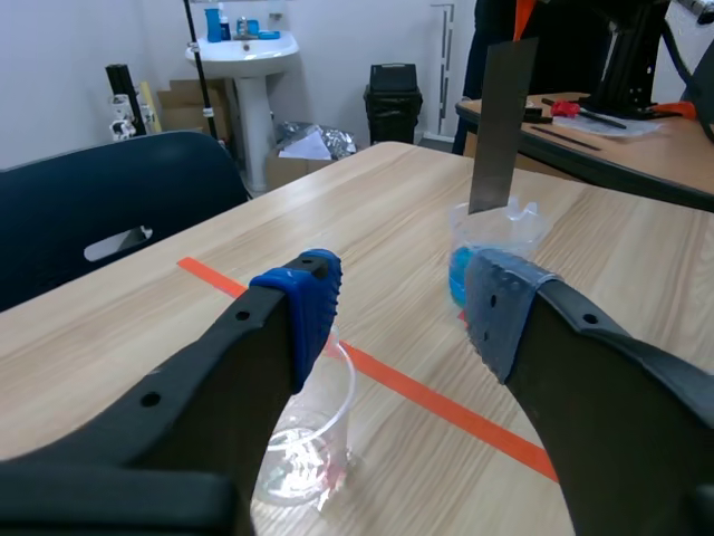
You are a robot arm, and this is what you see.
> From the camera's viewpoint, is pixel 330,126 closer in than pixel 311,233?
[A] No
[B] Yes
A
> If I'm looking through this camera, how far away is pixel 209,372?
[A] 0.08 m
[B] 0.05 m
A
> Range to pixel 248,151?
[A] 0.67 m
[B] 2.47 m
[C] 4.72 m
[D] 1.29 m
B
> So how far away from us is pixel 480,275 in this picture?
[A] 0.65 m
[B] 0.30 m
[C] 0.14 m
C
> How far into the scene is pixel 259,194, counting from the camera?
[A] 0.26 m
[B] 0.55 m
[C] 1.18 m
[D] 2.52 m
D
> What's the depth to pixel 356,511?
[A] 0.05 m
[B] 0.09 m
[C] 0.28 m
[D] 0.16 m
C
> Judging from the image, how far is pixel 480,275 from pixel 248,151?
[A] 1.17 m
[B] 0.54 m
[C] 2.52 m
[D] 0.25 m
C
